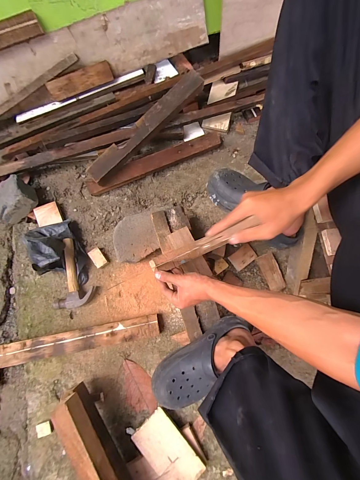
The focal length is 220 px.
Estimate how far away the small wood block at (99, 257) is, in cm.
70.4
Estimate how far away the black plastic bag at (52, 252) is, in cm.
66.7
